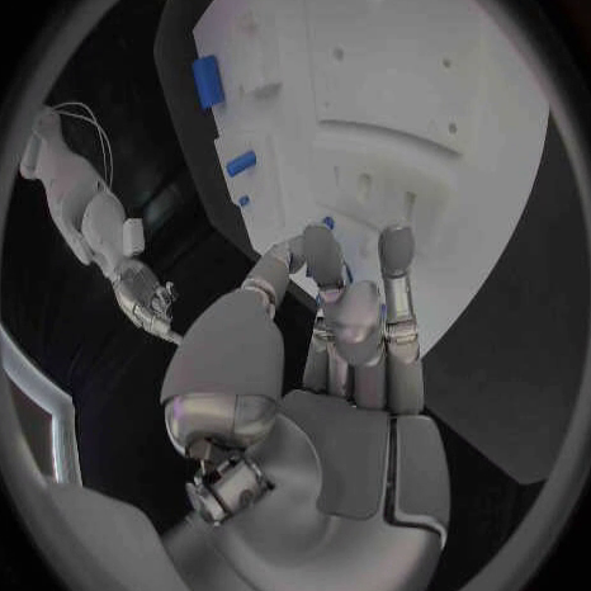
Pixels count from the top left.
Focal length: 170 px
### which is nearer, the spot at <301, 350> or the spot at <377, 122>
spot at <377, 122>

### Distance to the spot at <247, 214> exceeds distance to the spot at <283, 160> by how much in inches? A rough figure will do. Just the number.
6

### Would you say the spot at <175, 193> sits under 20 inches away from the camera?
No

